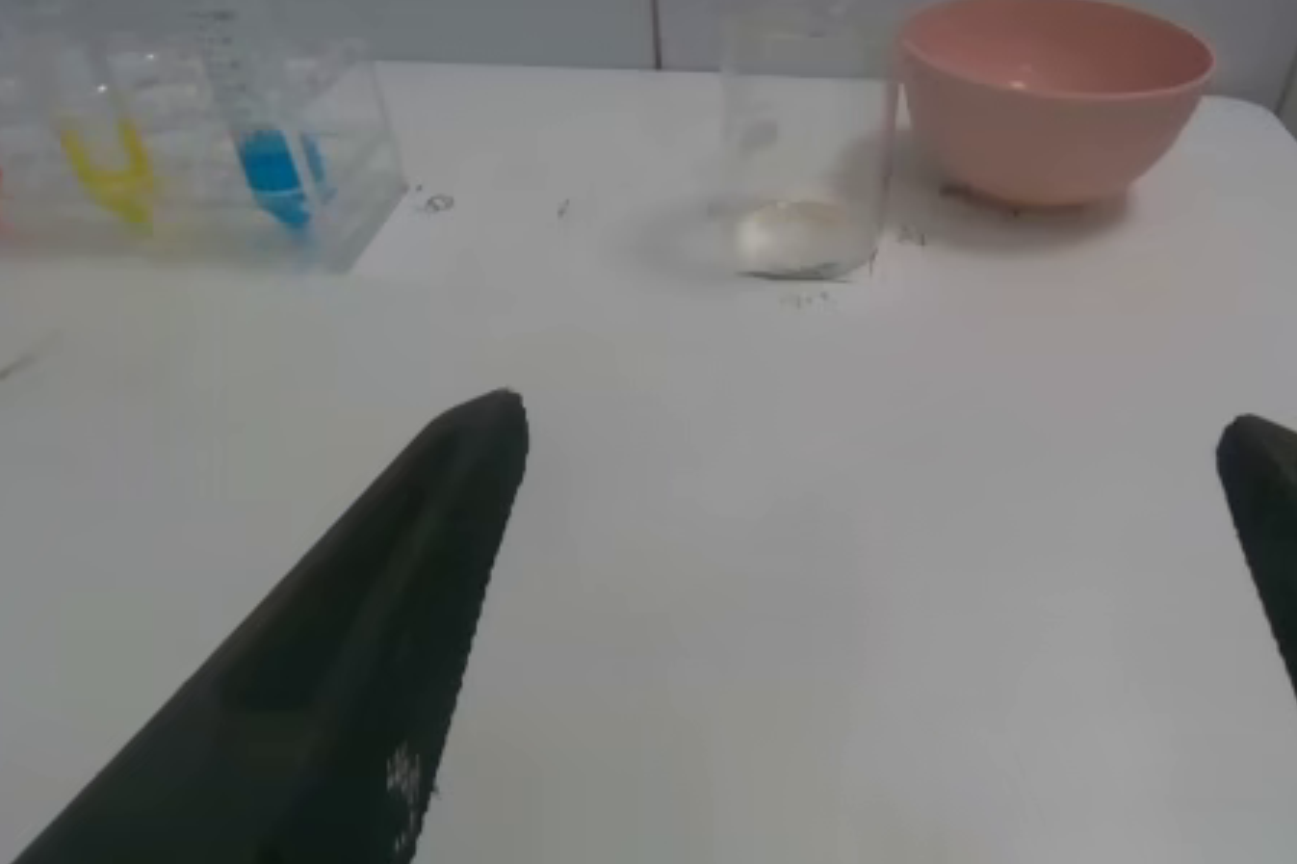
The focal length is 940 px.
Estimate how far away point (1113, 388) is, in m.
0.363
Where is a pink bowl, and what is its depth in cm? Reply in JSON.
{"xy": [1026, 62], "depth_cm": 50.5}
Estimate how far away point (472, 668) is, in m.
0.262
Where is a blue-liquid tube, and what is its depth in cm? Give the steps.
Pixel: (252, 91)
Edge pixels: (214, 95), (285, 71)
Size in the image = √((285 - 214)² + (95 - 71)²) = 75 px
Actual size ≈ 2.9 cm
Distance = focal length × actual size / size in the image = 940 × 2.9 / 75 = 36.3 cm
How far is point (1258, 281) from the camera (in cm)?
42.7
